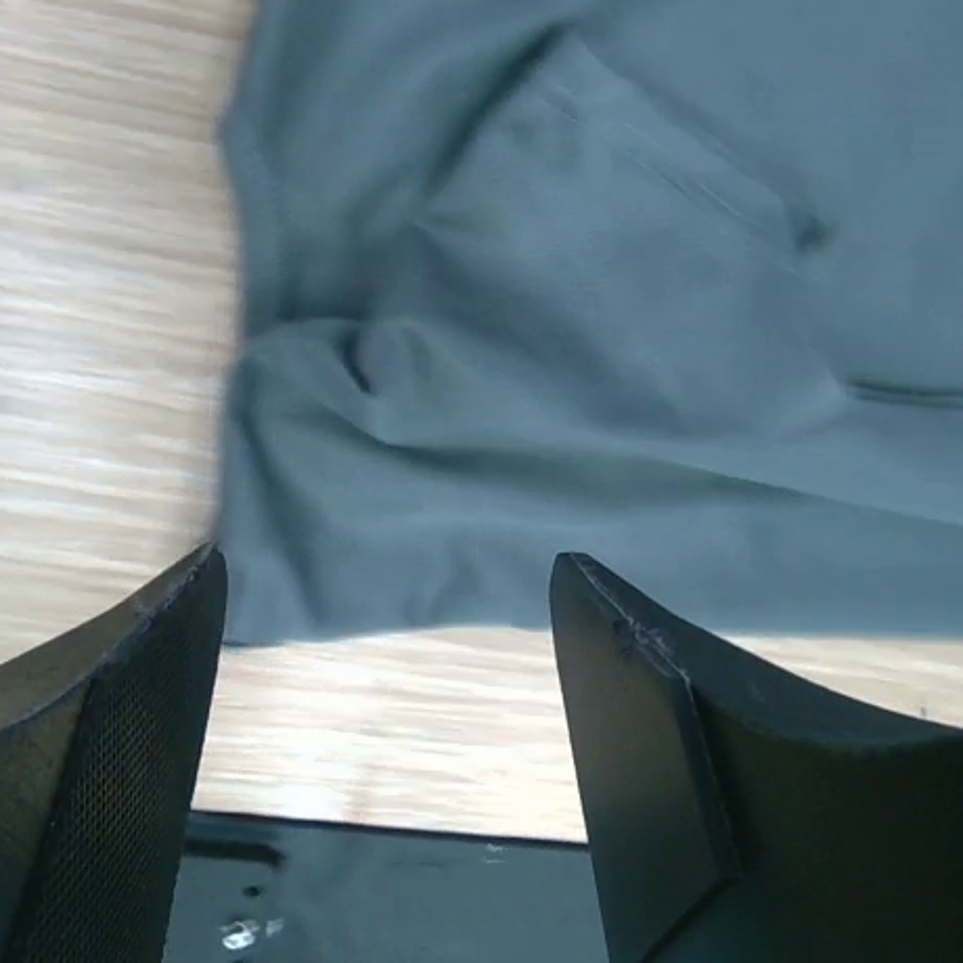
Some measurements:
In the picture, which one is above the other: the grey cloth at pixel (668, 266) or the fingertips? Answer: the grey cloth at pixel (668, 266)
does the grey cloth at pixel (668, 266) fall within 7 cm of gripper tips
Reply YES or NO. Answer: NO
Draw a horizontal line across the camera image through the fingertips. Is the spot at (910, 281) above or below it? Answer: above
